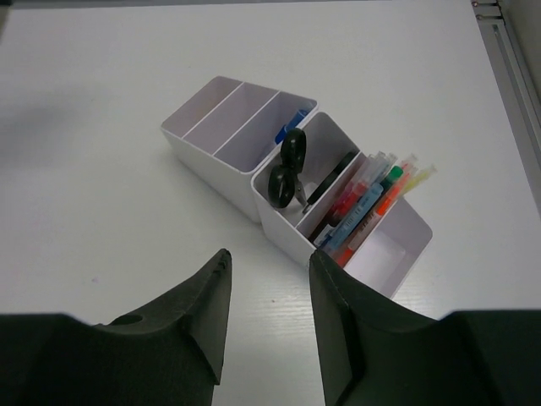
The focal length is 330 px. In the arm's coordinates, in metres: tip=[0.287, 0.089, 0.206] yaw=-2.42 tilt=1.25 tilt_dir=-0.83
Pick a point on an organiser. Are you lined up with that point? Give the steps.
Organiser: pixel (222, 131)
Where the gripper would land if it went straight down: (280, 310)
Gap right in the picture ≈ -0.061 m
Gap up in the picture ≈ 0.182 m
Picture right, in the arm's axes = (cos(yaw), sin(yaw)) = (cos(-2.42), sin(-2.42)) = (-0.751, -0.661)
Picture up, in the arm's axes = (-sin(yaw), cos(yaw)) = (0.661, -0.751)
Move = gap right * picture right + gap up * picture up = -0.061 * (-0.751, -0.661) + 0.182 * (0.661, -0.751) = (0.166, -0.096) m
New position = tip + move = (0.287, 0.089) + (0.166, -0.096) = (0.453, -0.007) m
Length of the move = sqrt(0.166^2 + (-0.096)^2) = 0.192 m
Lined up (within 0.02 m)? 0.192 >= 0.02, so no
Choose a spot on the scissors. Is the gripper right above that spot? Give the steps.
Scissors: pixel (284, 183)
Where the gripper would land if it went straight down: (280, 310)
Gap right in the picture ≈ 0.007 m
Gap up in the picture ≈ 0.079 m
Picture right, in the arm's axes = (cos(yaw), sin(yaw)) = (cos(-2.42), sin(-2.42)) = (-0.751, -0.661)
Picture up, in the arm's axes = (-sin(yaw), cos(yaw)) = (0.661, -0.751)
Move = gap right * picture right + gap up * picture up = 0.007 * (-0.751, -0.661) + 0.079 * (0.661, -0.751) = (0.047, -0.064) m
New position = tip + move = (0.287, 0.089) + (0.047, -0.064) = (0.334, 0.025) m
Length of the move = sqrt(0.047^2 + (-0.064)^2) = 0.079 m
Lined up (within 0.02 m)? 0.079 >= 0.02, so no
